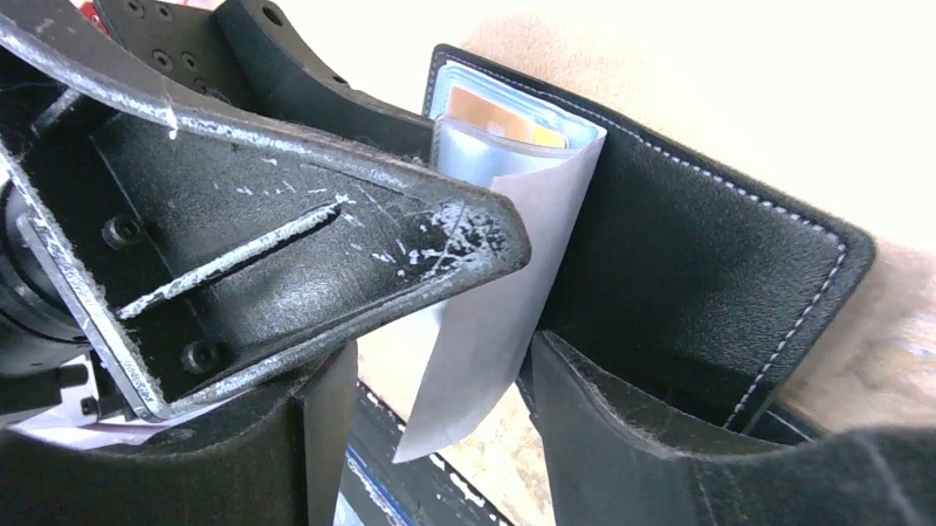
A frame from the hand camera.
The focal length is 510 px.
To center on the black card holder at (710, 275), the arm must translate right.
